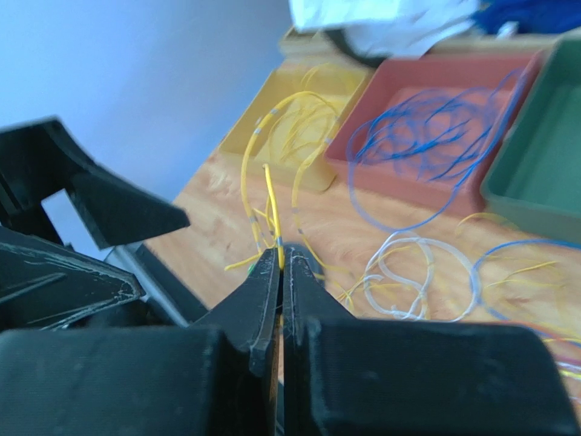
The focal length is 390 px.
Q1. Camera-to-point <64, 218> range? Tell me briefly.
A1. Maybe 68.6 cm.

Q2. Camera-to-point <574, 373> range? Tell me briefly.
A2. Maybe 30.9 cm.

Q3. Camera-to-point <25, 306> range? Tell me briefly.
A3. Maybe 19.3 cm.

